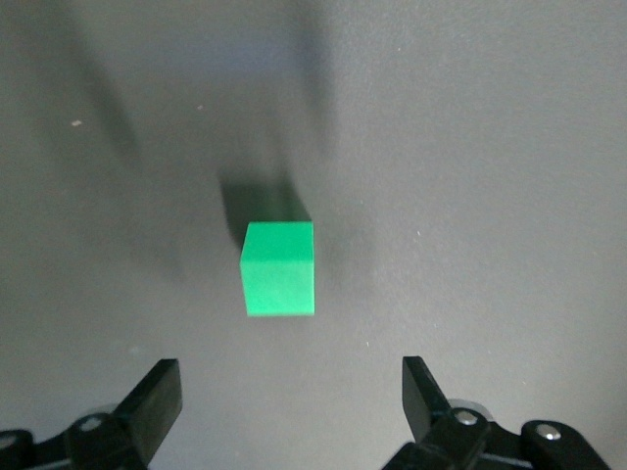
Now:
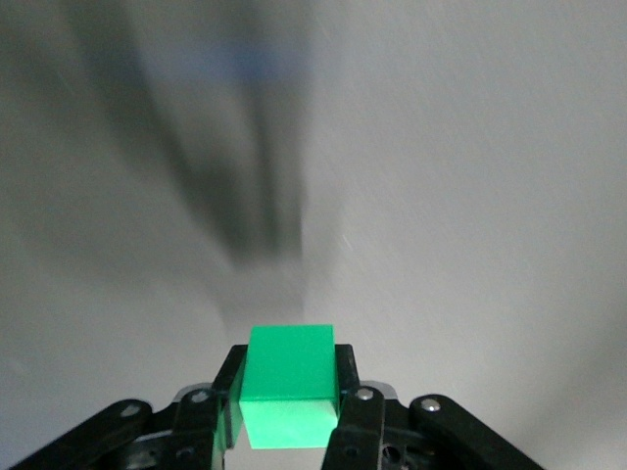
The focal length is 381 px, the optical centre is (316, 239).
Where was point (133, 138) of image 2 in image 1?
[250, 152]
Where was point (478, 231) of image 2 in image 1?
[541, 222]
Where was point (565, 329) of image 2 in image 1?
out of view
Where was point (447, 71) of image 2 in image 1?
[506, 82]
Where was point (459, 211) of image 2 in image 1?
[522, 204]
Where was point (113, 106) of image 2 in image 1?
[237, 127]
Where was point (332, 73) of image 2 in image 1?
[409, 90]
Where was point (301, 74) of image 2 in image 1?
[384, 93]
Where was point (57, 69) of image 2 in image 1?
[201, 102]
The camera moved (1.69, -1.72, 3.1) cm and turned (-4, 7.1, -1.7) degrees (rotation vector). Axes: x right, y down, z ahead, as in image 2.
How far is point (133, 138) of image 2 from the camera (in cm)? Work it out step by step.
Same point in image 1: (250, 152)
Lens distortion: small
Corrected for the turn = (250, 152) rotated by (4, -7.1, 1.7) degrees = (201, 118)
Parallax in x = 201 - 133 = 68 px
Pixels from centre = 201 - 316 = -115 px
Depth = (focal length × move right - pixels from centre × move ahead) / parallax = (381 × 1.69 - (-115) × 3.1) / 68 = (643.89 - (-356.5)) / 68 = 1000.39 / 68 = 14.7 cm
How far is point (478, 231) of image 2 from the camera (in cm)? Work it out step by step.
Same point in image 1: (541, 222)
Lens distortion: small
Corrected for the turn = (541, 222) rotated by (4, -7.1, 1.7) degrees = (483, 203)
Parallax in y = 203 - 231 = -28 px
Pixels from centre = 203 - 239 = -36 px
Depth = (focal length × move down - pixels from centre × move ahead) / parallax = (381 × (-1.72) - (-36) × 3.1) / (-28) = (-655.32 - (-111.6)) / (-28) = -543.72 / (-28) = 19.4 cm
